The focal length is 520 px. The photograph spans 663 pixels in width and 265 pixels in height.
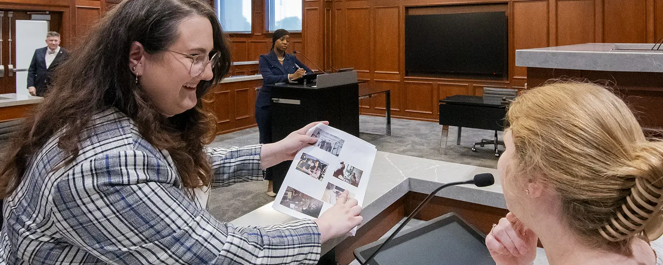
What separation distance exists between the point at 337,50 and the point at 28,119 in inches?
335

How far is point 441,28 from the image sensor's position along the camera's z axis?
8290mm

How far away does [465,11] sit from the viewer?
26.8 feet

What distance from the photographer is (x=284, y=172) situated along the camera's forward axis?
441 cm

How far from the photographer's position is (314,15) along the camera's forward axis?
9.18 metres

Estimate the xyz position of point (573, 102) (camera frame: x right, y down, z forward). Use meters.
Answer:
(0.33, -0.04, 0.70)

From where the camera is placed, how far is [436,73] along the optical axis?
28.1ft

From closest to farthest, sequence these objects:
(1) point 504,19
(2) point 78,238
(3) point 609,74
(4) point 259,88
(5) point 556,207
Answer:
(5) point 556,207, (2) point 78,238, (3) point 609,74, (4) point 259,88, (1) point 504,19

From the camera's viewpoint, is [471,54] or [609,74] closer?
[609,74]

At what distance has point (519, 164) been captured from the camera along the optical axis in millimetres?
743

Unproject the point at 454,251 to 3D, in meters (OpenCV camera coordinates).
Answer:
(0.31, 0.31, 1.32)

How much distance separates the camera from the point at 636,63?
5.22 ft

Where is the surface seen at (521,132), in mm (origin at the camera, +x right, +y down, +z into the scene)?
(272, -1, 735)

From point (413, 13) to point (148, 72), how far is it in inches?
319

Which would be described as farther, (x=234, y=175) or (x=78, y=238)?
(x=234, y=175)

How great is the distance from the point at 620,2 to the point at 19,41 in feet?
29.3

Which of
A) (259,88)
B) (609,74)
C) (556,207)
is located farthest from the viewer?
(259,88)

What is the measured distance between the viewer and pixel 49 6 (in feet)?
27.6

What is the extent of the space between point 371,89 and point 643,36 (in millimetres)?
3761

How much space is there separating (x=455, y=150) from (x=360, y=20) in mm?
3661

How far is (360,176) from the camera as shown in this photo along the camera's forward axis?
1.29 m

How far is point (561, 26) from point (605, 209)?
24.8 feet

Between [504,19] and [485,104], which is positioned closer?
[485,104]
